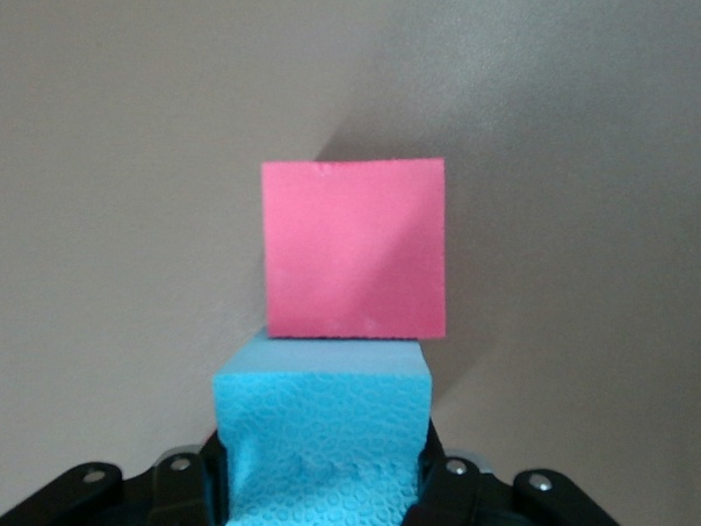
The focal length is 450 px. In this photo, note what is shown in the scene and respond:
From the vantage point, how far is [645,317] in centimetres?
19.9

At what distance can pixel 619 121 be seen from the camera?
19.5cm

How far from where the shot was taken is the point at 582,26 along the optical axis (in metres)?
0.193

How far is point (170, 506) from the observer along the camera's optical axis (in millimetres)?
91

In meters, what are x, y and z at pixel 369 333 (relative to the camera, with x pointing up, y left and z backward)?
(-0.023, -0.006, -0.149)

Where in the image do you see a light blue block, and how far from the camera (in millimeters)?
(322, 444), 124 millimeters

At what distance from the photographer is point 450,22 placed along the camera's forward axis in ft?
0.649

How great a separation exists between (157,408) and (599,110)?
249 millimetres

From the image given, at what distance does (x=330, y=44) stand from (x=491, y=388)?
17.4 cm

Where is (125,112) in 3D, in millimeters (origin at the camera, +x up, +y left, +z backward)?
(71, 106, -213)

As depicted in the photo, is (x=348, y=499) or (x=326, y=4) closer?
(x=348, y=499)

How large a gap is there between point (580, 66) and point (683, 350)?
0.443ft

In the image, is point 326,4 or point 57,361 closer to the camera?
point 326,4

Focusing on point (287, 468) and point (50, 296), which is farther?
point (50, 296)

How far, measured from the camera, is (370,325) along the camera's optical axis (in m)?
0.149

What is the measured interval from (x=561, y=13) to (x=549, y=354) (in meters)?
0.151

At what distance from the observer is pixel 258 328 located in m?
0.215

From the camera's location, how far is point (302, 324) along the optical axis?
0.494 feet
